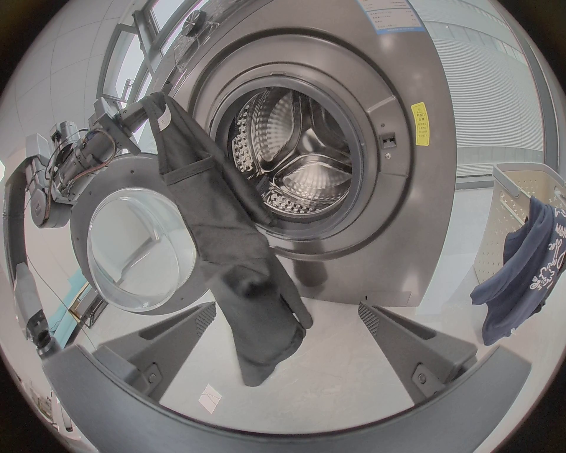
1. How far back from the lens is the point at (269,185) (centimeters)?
62.8
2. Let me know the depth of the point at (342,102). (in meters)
0.157
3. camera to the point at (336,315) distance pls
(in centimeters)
44.0
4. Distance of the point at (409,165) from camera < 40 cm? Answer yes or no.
yes
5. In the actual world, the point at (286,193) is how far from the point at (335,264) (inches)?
15.0
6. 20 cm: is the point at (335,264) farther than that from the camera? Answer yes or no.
yes
